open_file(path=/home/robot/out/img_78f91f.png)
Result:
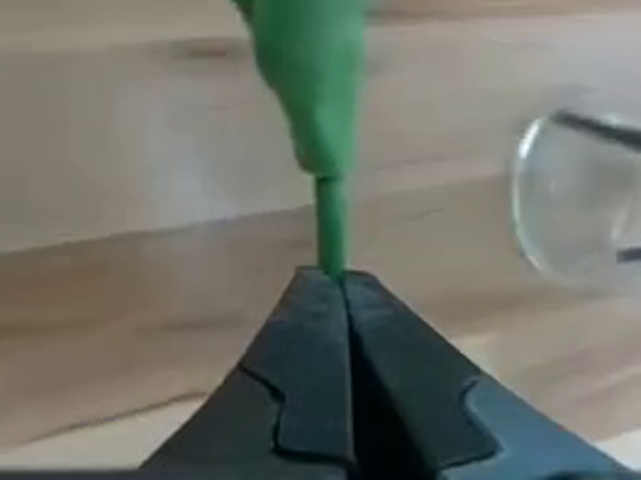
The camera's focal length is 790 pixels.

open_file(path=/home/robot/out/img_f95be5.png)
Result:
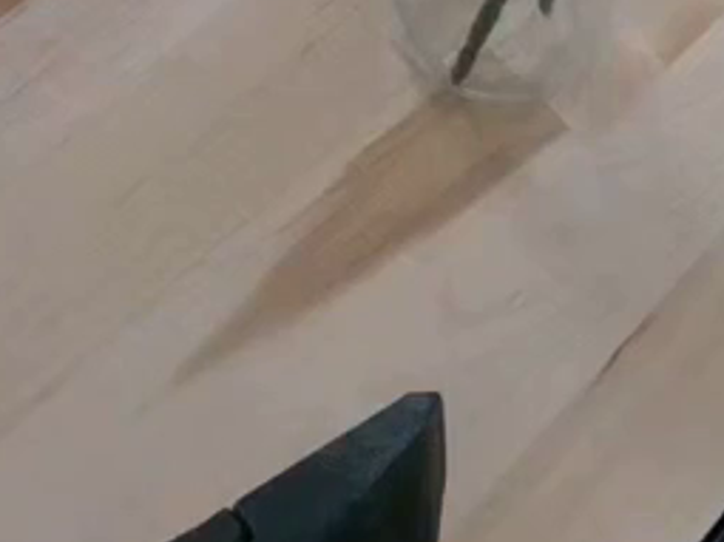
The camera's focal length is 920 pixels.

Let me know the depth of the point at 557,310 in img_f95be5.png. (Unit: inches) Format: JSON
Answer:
{"estimate_in": 9.4}
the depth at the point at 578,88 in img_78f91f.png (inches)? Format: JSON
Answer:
{"estimate_in": 9.4}
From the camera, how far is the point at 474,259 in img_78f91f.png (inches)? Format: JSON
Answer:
{"estimate_in": 9.0}
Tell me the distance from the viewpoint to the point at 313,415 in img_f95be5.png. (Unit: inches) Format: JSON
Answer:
{"estimate_in": 9.0}
